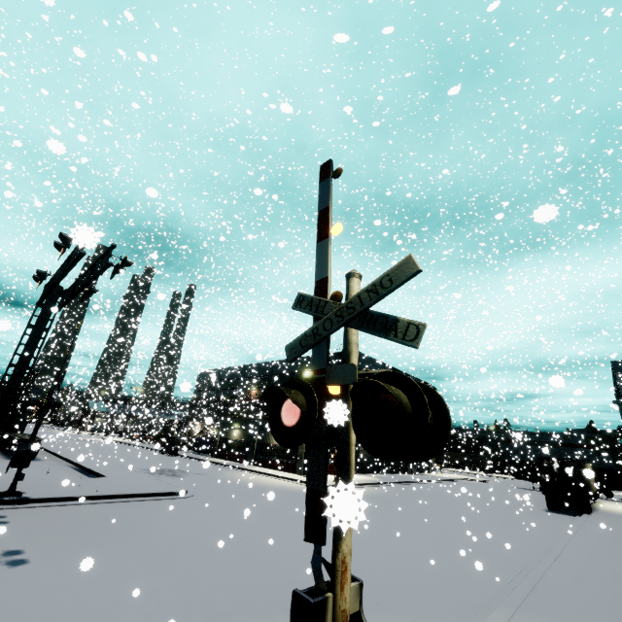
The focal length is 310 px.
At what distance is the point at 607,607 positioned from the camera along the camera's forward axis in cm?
784

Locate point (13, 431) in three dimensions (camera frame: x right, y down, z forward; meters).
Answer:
(-33.04, 13.31, 34.50)

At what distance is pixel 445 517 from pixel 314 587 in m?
20.1

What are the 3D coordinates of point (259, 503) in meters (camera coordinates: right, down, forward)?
(-2.87, 10.65, 17.17)

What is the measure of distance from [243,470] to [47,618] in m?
27.6

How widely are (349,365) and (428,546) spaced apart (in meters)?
13.4

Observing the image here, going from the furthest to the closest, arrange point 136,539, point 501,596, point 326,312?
1. point 136,539
2. point 501,596
3. point 326,312

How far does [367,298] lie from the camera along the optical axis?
3459 millimetres

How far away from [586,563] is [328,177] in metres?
16.3

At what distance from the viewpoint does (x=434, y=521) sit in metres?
17.1

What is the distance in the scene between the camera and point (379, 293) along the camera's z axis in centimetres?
338

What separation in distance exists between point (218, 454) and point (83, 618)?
3829cm

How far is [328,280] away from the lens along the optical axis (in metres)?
4.22

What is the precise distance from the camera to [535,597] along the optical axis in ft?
26.4

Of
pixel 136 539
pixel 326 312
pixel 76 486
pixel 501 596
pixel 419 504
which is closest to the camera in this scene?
pixel 326 312

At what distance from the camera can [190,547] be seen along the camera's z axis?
32.3ft

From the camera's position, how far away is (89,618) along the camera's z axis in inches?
231

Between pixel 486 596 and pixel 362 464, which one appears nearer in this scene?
pixel 486 596

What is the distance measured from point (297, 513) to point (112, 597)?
1067 centimetres

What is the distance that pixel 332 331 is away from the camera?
143 inches

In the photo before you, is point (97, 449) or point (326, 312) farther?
point (97, 449)

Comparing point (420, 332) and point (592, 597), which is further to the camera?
point (592, 597)

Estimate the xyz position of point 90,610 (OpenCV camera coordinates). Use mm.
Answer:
(-4316, 5879, 6098)
